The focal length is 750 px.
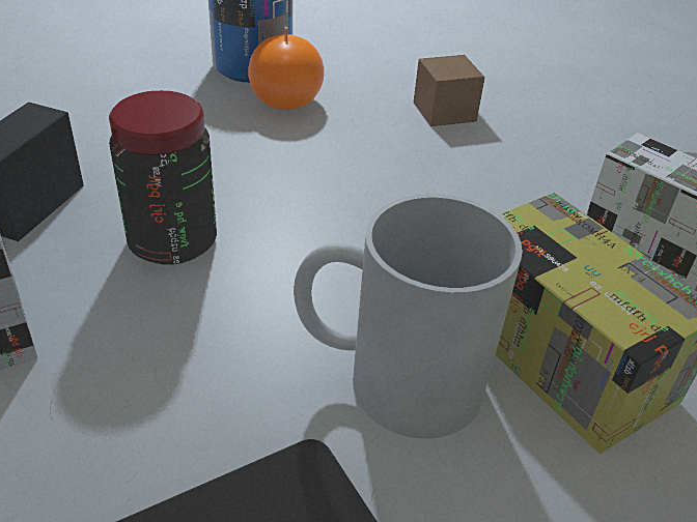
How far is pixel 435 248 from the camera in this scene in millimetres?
414

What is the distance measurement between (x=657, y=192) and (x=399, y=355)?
221 mm

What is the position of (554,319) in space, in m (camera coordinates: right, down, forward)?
(0.109, 0.031, 0.401)

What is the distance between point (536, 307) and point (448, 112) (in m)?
0.293

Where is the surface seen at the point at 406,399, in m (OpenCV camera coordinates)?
(0.030, 0.072, 0.389)

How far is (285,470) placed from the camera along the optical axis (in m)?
0.378

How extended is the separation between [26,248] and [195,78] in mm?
272

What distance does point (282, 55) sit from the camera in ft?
2.064

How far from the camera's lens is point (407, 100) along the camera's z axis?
69.7cm

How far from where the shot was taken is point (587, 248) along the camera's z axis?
424 millimetres

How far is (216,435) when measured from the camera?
40.1 cm

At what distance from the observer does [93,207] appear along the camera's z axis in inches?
21.59

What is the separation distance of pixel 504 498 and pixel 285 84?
39.2 cm

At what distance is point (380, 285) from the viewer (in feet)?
1.166

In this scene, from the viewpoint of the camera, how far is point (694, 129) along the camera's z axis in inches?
26.83

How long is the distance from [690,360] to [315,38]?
20.93 inches

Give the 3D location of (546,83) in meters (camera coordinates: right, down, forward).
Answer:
(0.193, -0.174, 0.737)

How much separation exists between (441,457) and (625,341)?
0.112 m
